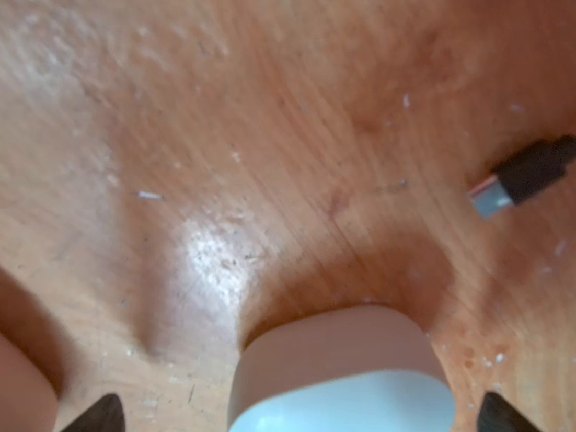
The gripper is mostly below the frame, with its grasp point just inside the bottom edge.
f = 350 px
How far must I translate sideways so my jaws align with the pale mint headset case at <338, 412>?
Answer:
Right: 1.0 cm.
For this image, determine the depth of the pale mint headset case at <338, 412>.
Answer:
8.3 cm.
